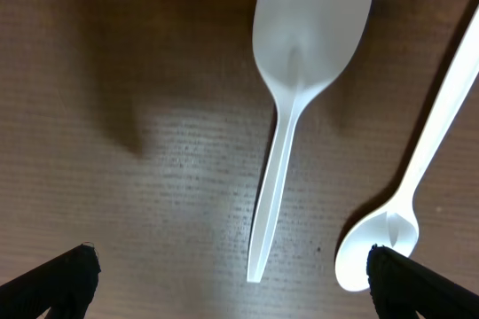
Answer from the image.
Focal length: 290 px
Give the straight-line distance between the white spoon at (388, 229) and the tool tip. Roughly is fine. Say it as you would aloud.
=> nine centimetres
